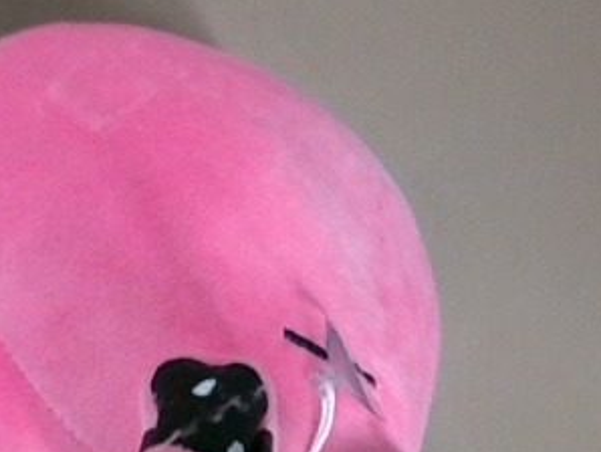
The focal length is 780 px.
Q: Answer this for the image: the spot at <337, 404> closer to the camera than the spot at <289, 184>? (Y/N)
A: Y.
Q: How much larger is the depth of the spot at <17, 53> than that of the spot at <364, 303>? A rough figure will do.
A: 5 cm.
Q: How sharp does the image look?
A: Soft and slightly blurry
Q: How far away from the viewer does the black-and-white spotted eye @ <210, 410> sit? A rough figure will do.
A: 15 cm.
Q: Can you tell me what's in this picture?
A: A close-up of a rounded pink plush toy with a black, white-spotted eye, a short black line and a small tag on a white cord.
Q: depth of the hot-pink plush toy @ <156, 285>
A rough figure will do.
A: 19 cm.
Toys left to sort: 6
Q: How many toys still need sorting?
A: There are 6 toys left to sort.
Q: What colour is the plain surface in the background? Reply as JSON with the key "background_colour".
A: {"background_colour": "grey"}
